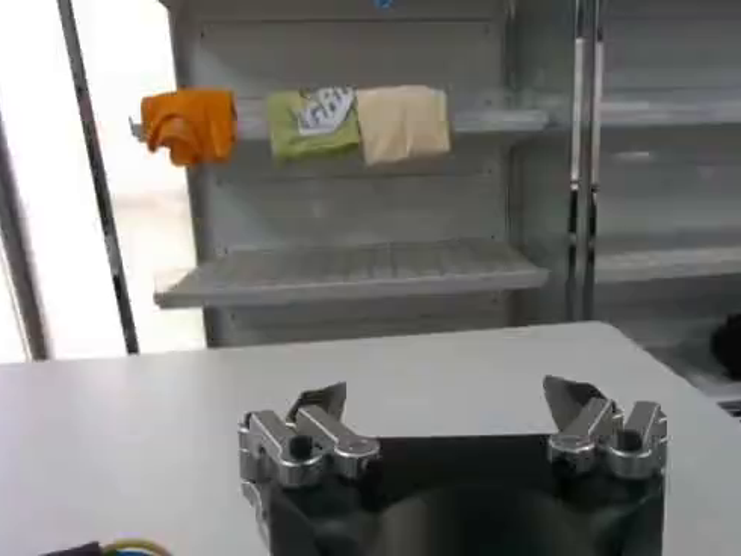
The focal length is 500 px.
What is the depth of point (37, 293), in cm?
169.8
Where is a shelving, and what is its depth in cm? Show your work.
Location: (458, 265)
Endpoints: (181, 282), (530, 263)
Apparent size = √((530 - 181)² + (282 - 263)²) = 350 px
Physical size ≈ 86.5 cm
Distance from the camera = focal length × physical size / apparent size = 500 × 86.5 / 350 = 123.6 cm
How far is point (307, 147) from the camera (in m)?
1.059
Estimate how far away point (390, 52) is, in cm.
142.0
